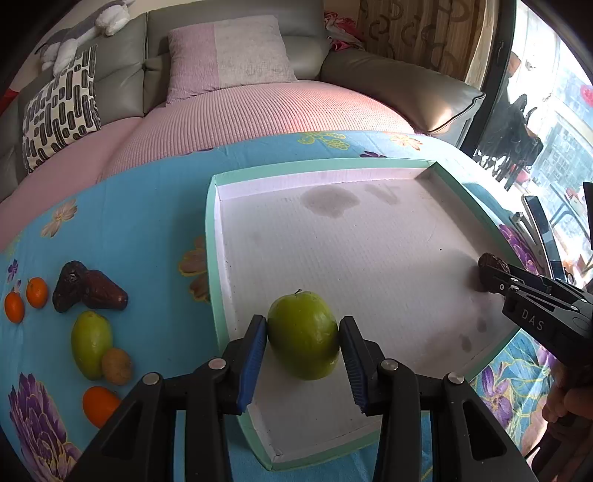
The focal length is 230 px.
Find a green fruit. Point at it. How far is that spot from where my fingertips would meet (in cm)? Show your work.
Where the fingertips would meet: pixel (300, 320), depth ≈ 13.1 cm
Green fruit: pixel (301, 323), depth ≈ 10.7 cm
Forward = object depth - fingertip depth = 10.7 - 13.1 = -2.4 cm
Right of the fingertips ≈ 0.1 cm
Down from the fingertips ≈ -0.5 cm
Straight-line distance = sqrt(forward^2 + right^2 + down^2) = sqrt((-2.4)^2 + 0.1^2 + (-0.5)^2) = 2.5 cm
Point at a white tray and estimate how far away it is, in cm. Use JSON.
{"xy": [390, 243], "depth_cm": 19.5}
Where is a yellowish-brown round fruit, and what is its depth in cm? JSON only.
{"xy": [120, 375], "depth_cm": 9.9}
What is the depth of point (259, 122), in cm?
34.6
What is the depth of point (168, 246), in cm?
18.0
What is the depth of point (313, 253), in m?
0.183
